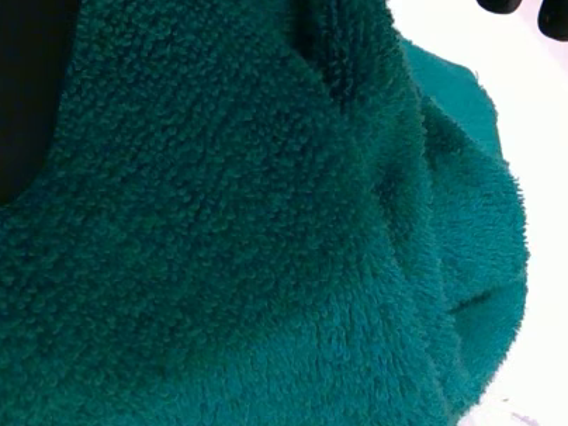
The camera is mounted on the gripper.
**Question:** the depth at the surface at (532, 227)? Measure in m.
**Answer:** 0.310

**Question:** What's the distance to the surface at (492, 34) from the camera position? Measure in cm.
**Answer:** 45.7

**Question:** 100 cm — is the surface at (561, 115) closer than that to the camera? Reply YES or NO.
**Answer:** YES

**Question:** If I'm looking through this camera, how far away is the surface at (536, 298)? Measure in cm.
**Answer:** 27.6

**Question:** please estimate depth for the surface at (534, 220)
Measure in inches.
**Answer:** 12.5

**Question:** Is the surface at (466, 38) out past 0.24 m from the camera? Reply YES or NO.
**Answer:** YES

